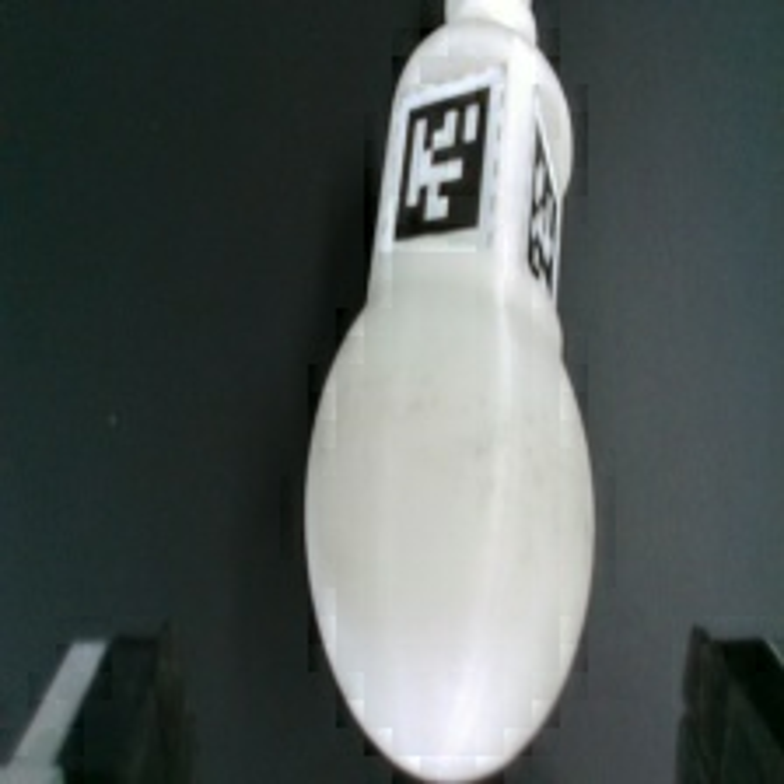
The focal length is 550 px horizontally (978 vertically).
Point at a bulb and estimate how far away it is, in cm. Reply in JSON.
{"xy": [449, 498], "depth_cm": 9.1}
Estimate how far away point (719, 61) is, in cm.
17.2
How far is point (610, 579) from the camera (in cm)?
15.0
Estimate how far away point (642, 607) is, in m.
0.150
